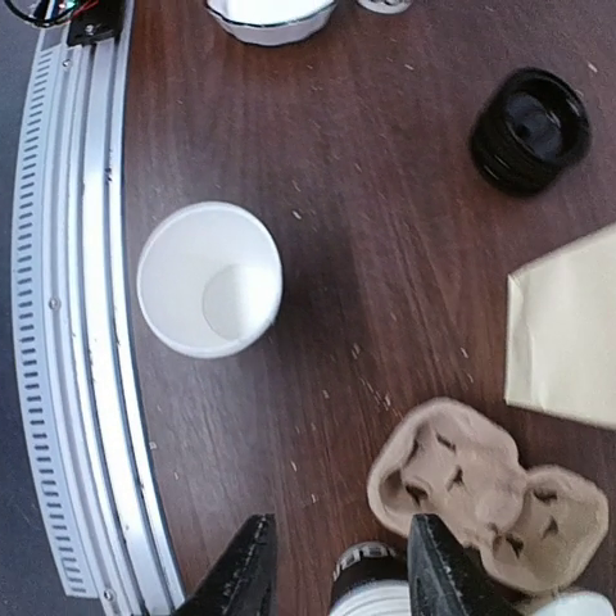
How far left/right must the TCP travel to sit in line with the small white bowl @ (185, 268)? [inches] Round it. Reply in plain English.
Roughly 4 inches left for the small white bowl @ (185, 268).
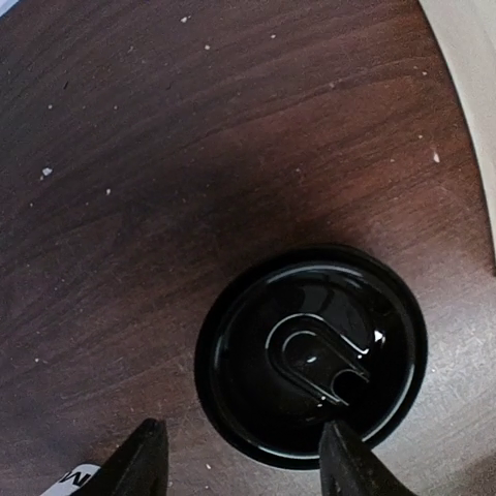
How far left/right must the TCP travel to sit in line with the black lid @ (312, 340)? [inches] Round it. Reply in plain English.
Roughly 1 inch right for the black lid @ (312, 340).
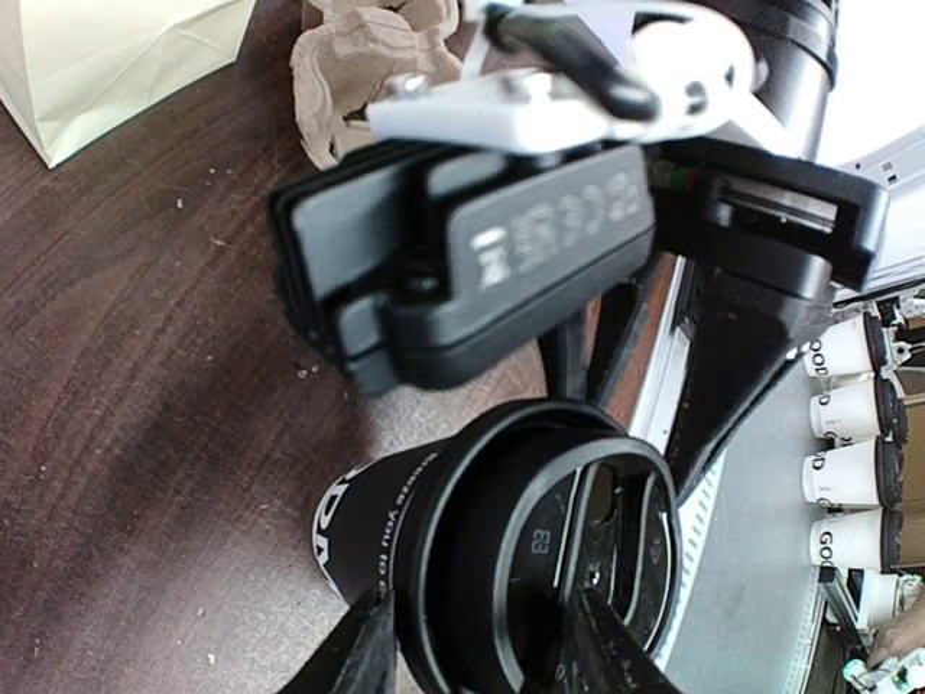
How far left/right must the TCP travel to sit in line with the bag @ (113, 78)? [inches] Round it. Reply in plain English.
Roughly 5 inches left for the bag @ (113, 78).
